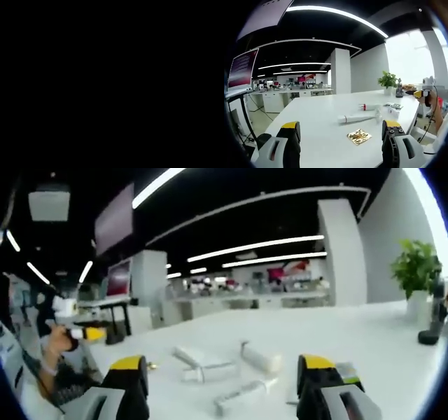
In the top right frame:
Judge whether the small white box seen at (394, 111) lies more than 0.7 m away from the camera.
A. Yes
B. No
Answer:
B
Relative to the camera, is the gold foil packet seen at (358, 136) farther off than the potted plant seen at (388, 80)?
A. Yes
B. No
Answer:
B
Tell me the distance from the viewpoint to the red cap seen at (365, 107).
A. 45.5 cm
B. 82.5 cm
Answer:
A
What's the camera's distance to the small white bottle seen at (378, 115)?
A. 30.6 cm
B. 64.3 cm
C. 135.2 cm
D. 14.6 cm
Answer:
A
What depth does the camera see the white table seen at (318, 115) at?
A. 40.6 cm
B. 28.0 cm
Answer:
A
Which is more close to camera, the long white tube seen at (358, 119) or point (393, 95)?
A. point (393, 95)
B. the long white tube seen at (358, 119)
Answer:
B
